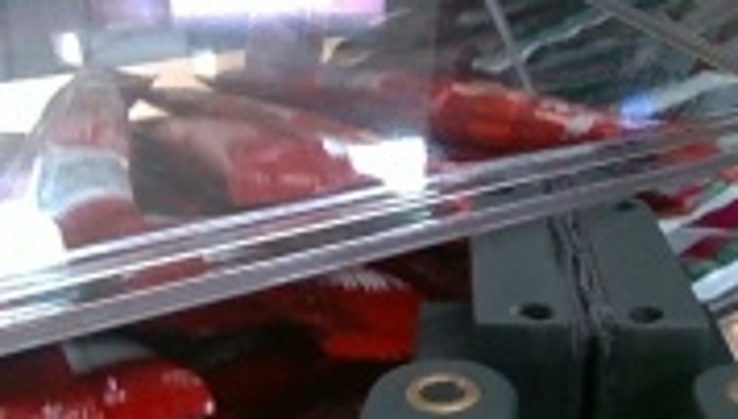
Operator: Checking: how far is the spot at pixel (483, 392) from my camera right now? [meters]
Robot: 0.075 m
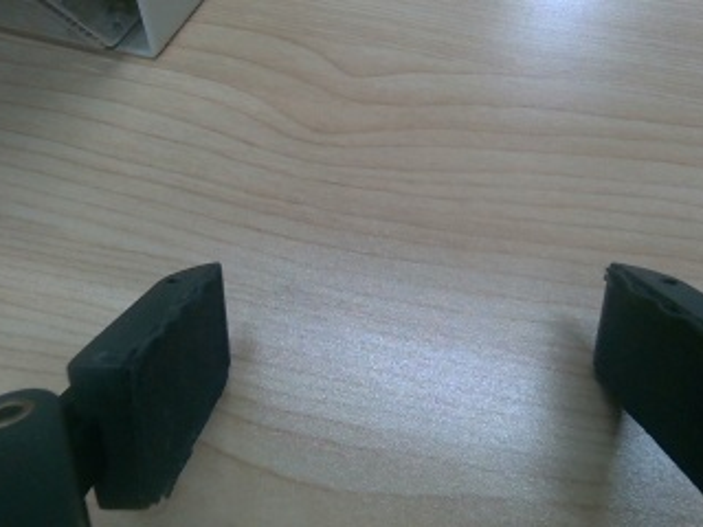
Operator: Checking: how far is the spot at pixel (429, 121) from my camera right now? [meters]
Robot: 0.137 m
